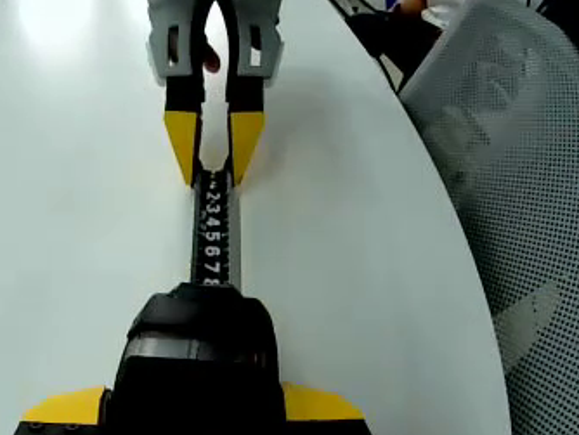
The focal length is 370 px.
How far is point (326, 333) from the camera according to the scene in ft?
0.603

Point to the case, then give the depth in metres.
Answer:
[195,396], 0.076 metres

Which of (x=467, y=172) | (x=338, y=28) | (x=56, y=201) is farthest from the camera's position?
(x=338, y=28)

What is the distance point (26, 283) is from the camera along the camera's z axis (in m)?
0.168

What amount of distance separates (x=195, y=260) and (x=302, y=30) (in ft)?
1.342

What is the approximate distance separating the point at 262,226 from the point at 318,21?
0.424 metres

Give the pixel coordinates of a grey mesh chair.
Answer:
(576, 302)

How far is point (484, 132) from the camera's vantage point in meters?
0.289

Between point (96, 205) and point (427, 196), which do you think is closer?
point (96, 205)

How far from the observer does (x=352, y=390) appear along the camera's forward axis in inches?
6.51

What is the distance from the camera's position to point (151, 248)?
0.655 feet

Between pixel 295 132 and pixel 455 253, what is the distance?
0.156 meters

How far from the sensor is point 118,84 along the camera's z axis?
1.055 feet

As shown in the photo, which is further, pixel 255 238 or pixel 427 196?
pixel 427 196

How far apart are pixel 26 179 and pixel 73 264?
0.319 feet

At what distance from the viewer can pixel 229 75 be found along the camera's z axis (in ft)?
0.716

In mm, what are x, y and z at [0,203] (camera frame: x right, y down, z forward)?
(-201, -10, 200)

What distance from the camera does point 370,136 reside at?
12.13 inches

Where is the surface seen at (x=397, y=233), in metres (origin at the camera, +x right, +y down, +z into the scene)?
(0.073, 0.010, 0.238)
